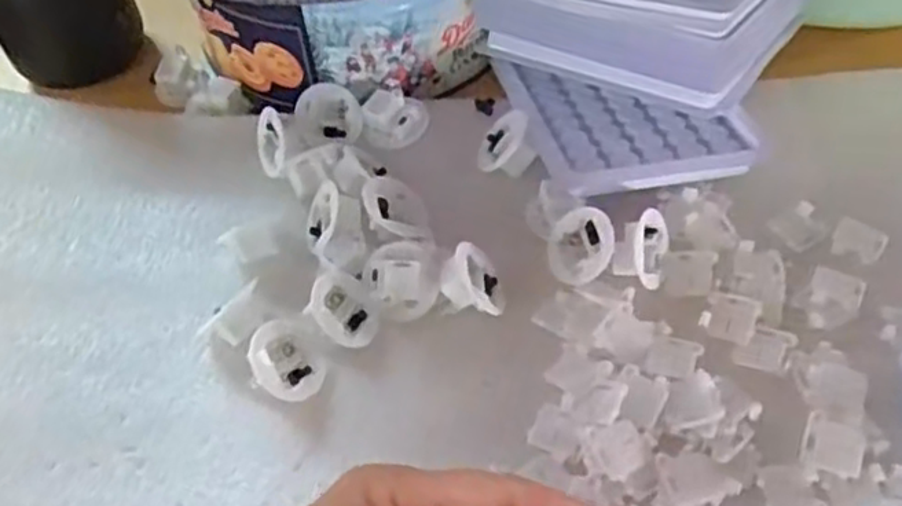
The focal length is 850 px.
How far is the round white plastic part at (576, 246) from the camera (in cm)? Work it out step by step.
Opposite edges: (581, 206), (580, 285)
True span ≈ 3.3 cm
Span in the image = √((581 - 580)² + (285 - 206)²) = 79 px
Depth = focal length · true span / span in the image = 850 · 3.3 / 79 = 35.5 cm
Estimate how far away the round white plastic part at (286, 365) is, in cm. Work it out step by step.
Opposite edges: (287, 320), (288, 401)
True span ≈ 3.2 cm
Span in the image = √((288 - 287)² + (401 - 320)²) = 81 px
Depth = focal length · true span / span in the image = 850 · 3.2 / 81 = 33.6 cm
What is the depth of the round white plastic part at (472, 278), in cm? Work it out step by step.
Opposite edges: (463, 241), (463, 309)
True span ≈ 2.8 cm
Span in the image = 309 - 241 = 68 px
Depth = focal length · true span / span in the image = 850 · 2.8 / 68 = 35.0 cm
